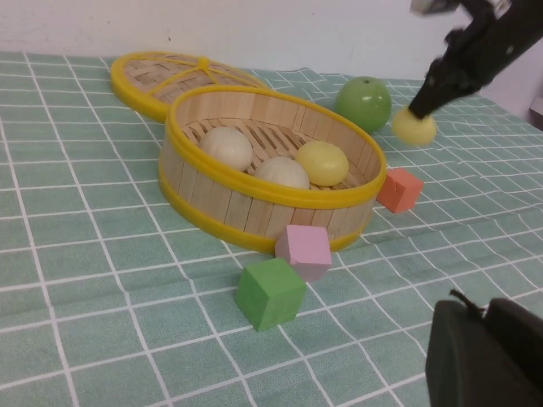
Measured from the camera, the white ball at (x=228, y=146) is 46.4 centimeters away.
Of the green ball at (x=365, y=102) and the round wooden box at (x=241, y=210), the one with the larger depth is the green ball.
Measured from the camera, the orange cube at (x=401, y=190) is 54.9 centimeters away.
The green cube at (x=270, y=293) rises 3.3 centimeters from the table.
